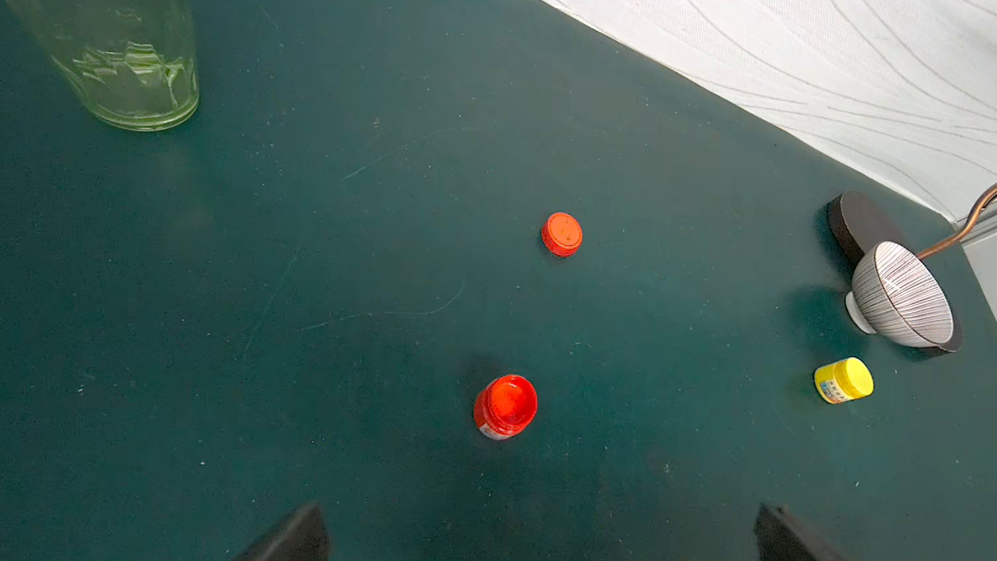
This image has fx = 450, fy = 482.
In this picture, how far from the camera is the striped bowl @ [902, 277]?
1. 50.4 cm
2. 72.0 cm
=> 1. 50.4 cm
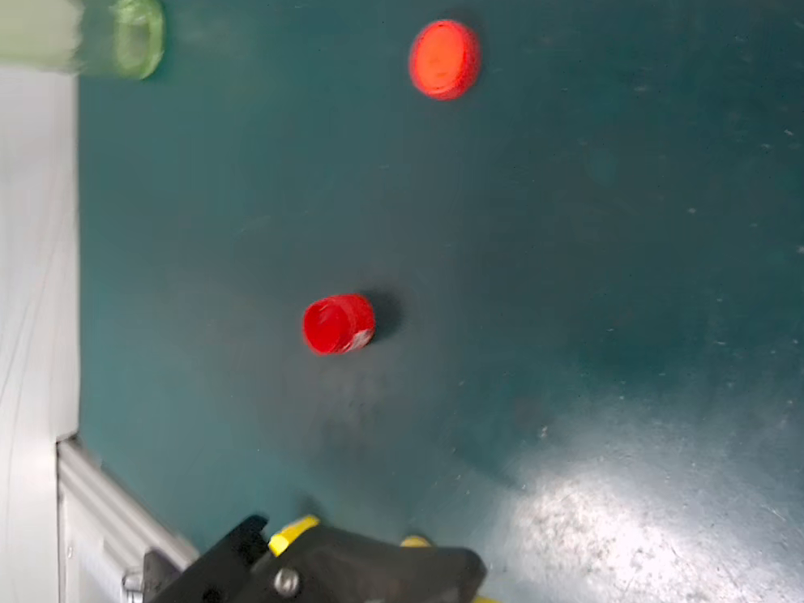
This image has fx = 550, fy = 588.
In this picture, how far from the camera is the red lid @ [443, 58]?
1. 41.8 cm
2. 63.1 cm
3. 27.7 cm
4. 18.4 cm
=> 3. 27.7 cm
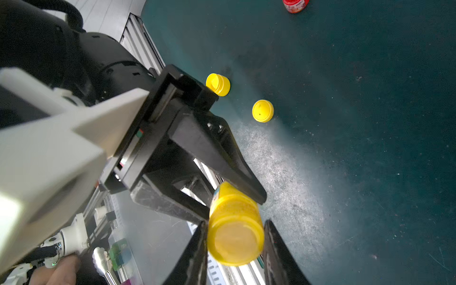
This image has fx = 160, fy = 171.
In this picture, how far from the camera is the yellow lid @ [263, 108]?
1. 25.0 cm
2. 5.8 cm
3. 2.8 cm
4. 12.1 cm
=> 1. 25.0 cm
